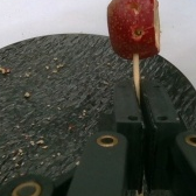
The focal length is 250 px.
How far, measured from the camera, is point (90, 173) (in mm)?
60

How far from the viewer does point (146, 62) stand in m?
0.261

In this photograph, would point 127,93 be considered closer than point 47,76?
Yes

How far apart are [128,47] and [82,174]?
0.056 meters

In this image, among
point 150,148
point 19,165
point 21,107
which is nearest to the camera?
point 150,148

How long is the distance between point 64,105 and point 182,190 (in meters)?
0.162

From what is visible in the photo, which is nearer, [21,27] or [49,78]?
[49,78]

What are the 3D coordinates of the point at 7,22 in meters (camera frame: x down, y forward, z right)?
(-0.102, 0.345, -0.122)

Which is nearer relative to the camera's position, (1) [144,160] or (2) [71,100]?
(1) [144,160]

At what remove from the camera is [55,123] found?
20.6 cm

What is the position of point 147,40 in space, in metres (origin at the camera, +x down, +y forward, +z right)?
(-0.022, 0.096, 0.019)

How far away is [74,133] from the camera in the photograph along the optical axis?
200 millimetres

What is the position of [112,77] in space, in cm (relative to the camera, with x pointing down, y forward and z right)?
(-2.1, 25.2, 1.5)

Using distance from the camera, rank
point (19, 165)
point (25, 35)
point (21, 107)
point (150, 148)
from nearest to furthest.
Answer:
point (150, 148), point (19, 165), point (21, 107), point (25, 35)

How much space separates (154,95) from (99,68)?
0.562 feet

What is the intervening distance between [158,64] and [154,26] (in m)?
0.164

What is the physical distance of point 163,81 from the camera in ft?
0.790

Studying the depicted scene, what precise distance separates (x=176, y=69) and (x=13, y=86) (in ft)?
0.510

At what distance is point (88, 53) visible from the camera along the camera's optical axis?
0.894 ft

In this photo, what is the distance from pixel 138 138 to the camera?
0.079 meters

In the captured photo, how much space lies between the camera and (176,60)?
0.300m

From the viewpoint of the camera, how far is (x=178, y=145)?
0.069 metres
